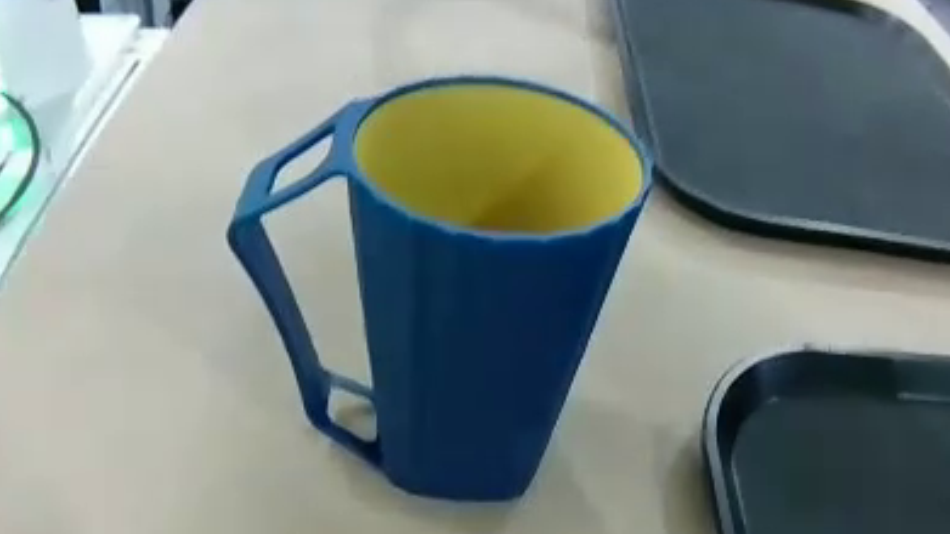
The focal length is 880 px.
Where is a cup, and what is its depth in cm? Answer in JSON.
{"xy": [499, 190], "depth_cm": 26.3}
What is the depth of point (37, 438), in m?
0.271
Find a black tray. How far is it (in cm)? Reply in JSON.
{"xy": [883, 469], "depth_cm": 31.0}
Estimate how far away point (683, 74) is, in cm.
51.9
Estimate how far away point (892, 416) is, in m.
0.330
